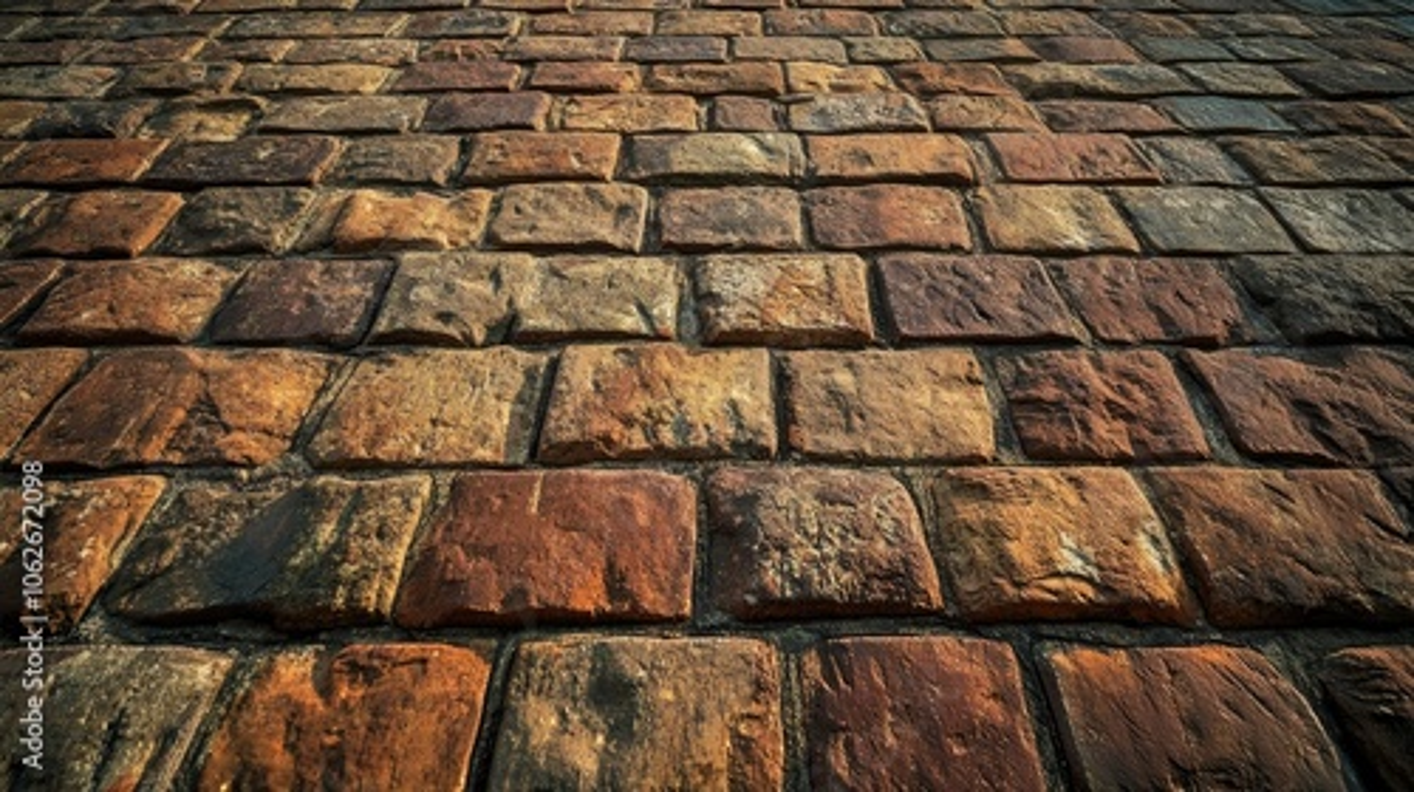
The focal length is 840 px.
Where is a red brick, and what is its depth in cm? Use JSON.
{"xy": [182, 408], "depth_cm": 64.9}
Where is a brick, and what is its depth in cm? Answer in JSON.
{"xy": [272, 552], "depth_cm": 55.8}
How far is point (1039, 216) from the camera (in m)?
0.840
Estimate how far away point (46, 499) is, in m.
0.596
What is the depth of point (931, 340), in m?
0.707
